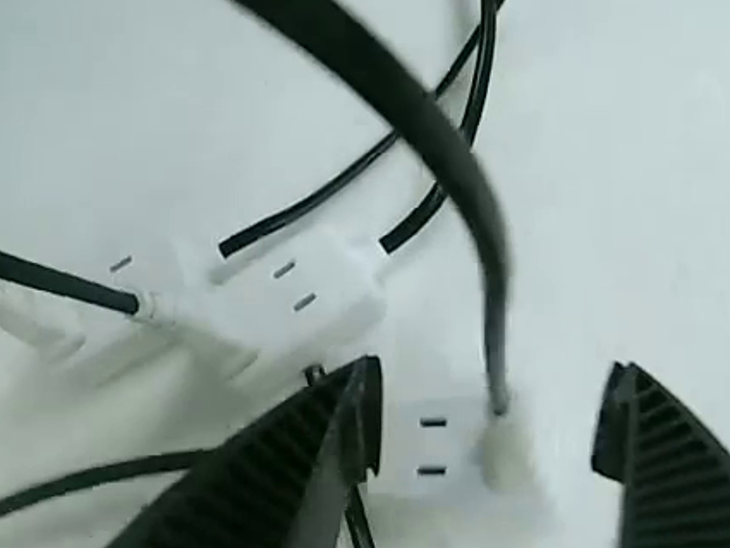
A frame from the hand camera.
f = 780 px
Relative to the camera, the surface at [512, 471] sits at a depth of 8 in.
The outlet socket at [447, 449] has a depth from the camera of 8 in.
Looking at the surface at [641, 296] and the surface at [179, 445], the one further back is the surface at [179, 445].
The camera is separated from the surface at [675, 449] by 4 in.
The picture puts the surface at [117, 435] at a depth of 10 in.
The surface at [703, 114] has a depth from the camera of 8 in.
Along the camera's viewing axis, the surface at [504, 521] is 8 in out.
distance from the outlet socket at [447, 449] to the surface at [179, 445] is roughly 3 in
